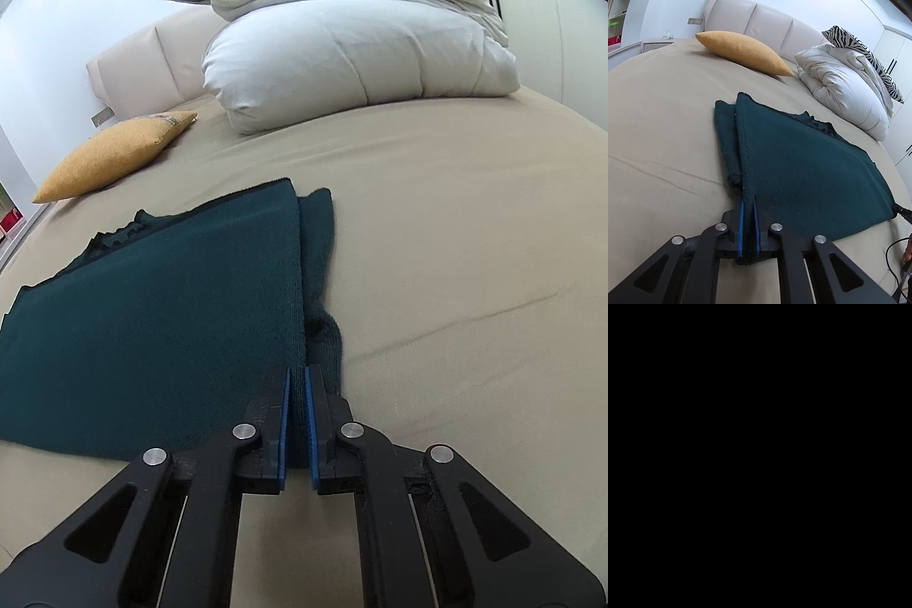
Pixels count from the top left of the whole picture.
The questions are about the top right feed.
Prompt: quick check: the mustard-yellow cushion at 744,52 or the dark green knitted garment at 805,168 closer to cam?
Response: The dark green knitted garment is closer.

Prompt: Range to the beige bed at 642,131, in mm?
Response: About 128mm.

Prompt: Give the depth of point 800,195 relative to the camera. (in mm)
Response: Approximately 158mm.

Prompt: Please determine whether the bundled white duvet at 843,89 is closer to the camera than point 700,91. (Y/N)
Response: N.

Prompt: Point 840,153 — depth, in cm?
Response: Close to 26.9cm.

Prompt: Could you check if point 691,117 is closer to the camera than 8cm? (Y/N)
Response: N.

